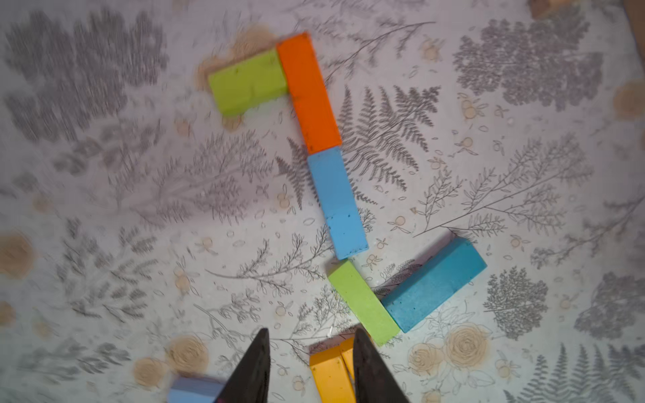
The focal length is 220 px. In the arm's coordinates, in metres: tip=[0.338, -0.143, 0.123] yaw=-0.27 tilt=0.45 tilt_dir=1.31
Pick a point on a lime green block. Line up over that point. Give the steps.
Lime green block: pixel (346, 279)
Spot straight below the gripper: (314, 266)
Gap right in the picture ≈ 0.027 m
Gap up in the picture ≈ -0.007 m
Picture right, in the arm's axes = (cos(yaw), sin(yaw)) = (cos(-0.27), sin(-0.27)) = (0.964, -0.267)
Picture up, in the arm's axes = (-sin(yaw), cos(yaw)) = (0.267, 0.964)
Move = gap right * picture right + gap up * picture up = 0.027 * (0.964, -0.267) + (-0.007) * (0.267, 0.964) = (0.024, -0.014) m
New position = tip + move = (0.338, -0.143) + (0.024, -0.014) = (0.362, -0.157) m
Length of the move = sqrt(0.024^2 + (-0.014)^2) = 0.028 m
Lined up before moving (within 0.02 m)? 0.028 >= 0.02, so no
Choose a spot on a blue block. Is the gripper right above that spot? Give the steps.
Blue block: pixel (334, 192)
Spot straight below the gripper: (314, 266)
Gap right in the picture ≈ 0.016 m
Gap up in the picture ≈ 0.063 m
Picture right, in the arm's axes = (cos(yaw), sin(yaw)) = (cos(-0.27), sin(-0.27)) = (0.964, -0.267)
Picture up, in the arm's axes = (-sin(yaw), cos(yaw)) = (0.267, 0.964)
Move = gap right * picture right + gap up * picture up = 0.016 * (0.964, -0.267) + 0.063 * (0.267, 0.964) = (0.032, 0.056) m
New position = tip + move = (0.338, -0.143) + (0.032, 0.056) = (0.370, -0.087) m
Length of the move = sqrt(0.032^2 + 0.056^2) = 0.064 m
Lined up (within 0.02 m)? 0.064 >= 0.02, so no
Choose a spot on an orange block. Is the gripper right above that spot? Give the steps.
Orange block: pixel (296, 53)
Spot straight below the gripper: (314, 266)
Gap right in the picture ≈ -0.014 m
Gap up in the picture ≈ 0.168 m
Picture right, in the arm's axes = (cos(yaw), sin(yaw)) = (cos(-0.27), sin(-0.27)) = (0.964, -0.267)
Picture up, in the arm's axes = (-sin(yaw), cos(yaw)) = (0.267, 0.964)
Move = gap right * picture right + gap up * picture up = -0.014 * (0.964, -0.267) + 0.168 * (0.267, 0.964) = (0.031, 0.166) m
New position = tip + move = (0.338, -0.143) + (0.031, 0.166) = (0.369, 0.023) m
Length of the move = sqrt(0.031^2 + 0.166^2) = 0.169 m
Lined up (within 0.02 m)? 0.169 >= 0.02, so no
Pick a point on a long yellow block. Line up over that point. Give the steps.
Long yellow block: pixel (326, 363)
Spot straight below the gripper: (314, 266)
Gap right in the picture ≈ 0.010 m
Gap up in the picture ≈ -0.076 m
Picture right, in the arm's axes = (cos(yaw), sin(yaw)) = (cos(-0.27), sin(-0.27)) = (0.964, -0.267)
Picture up, in the arm's axes = (-sin(yaw), cos(yaw)) = (0.267, 0.964)
Move = gap right * picture right + gap up * picture up = 0.010 * (0.964, -0.267) + (-0.076) * (0.267, 0.964) = (-0.011, -0.076) m
New position = tip + move = (0.338, -0.143) + (-0.011, -0.076) = (0.327, -0.219) m
Length of the move = sqrt((-0.011)^2 + (-0.076)^2) = 0.077 m
Lined up before moving (within 0.02 m)? 0.077 >= 0.02, so no
